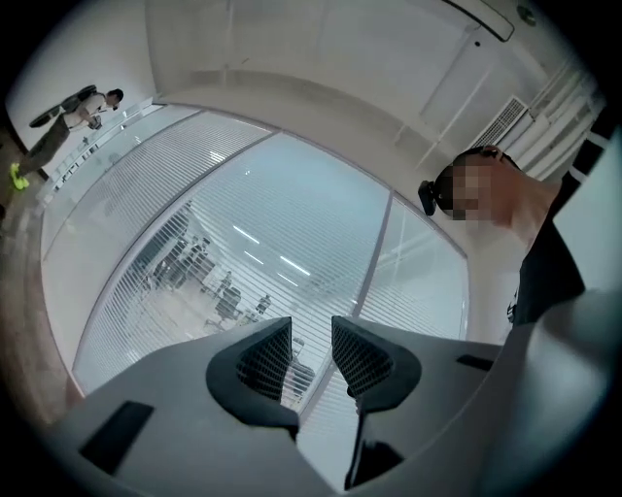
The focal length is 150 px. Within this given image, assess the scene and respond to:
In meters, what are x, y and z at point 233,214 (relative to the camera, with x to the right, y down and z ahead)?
(-0.376, -0.159, 0.641)

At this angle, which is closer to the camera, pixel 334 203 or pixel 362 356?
pixel 362 356

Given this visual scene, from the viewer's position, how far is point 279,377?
0.089m

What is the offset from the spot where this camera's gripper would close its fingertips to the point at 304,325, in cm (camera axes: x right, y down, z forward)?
(-3.9, 25.4, 42.4)

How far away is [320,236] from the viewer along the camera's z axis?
70.8 cm

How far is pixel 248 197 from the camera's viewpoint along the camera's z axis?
693mm

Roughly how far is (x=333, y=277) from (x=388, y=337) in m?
0.581

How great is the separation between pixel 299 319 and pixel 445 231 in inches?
55.47

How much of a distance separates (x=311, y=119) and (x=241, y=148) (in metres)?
0.698

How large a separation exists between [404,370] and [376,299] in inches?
27.22

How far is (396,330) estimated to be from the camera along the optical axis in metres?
0.076

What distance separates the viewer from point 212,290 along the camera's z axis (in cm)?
50.4

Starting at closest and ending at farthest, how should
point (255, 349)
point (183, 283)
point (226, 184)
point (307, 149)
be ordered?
point (255, 349)
point (183, 283)
point (226, 184)
point (307, 149)

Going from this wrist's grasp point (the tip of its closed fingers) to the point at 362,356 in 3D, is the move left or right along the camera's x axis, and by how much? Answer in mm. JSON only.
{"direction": "right", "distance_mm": 22}

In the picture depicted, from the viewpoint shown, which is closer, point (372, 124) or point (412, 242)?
point (412, 242)

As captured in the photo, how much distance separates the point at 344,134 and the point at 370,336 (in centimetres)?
153.0

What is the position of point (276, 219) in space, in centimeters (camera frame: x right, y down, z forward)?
(-17.3, -13.3, 68.6)

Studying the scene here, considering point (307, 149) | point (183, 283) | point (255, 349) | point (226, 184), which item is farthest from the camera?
point (307, 149)

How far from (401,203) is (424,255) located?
0.428 m

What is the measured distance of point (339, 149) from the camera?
105.5cm

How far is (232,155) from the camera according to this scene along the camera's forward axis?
2.489ft

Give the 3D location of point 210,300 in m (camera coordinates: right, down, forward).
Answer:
(-0.400, 0.209, 0.489)

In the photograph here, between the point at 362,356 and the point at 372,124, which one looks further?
the point at 372,124

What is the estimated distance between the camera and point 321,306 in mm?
580

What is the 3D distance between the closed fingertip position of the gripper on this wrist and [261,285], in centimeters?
50.8

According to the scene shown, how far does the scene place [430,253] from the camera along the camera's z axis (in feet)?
2.907

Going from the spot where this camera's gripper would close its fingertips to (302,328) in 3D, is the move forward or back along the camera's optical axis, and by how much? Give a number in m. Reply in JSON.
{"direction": "forward", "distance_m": 0.418}
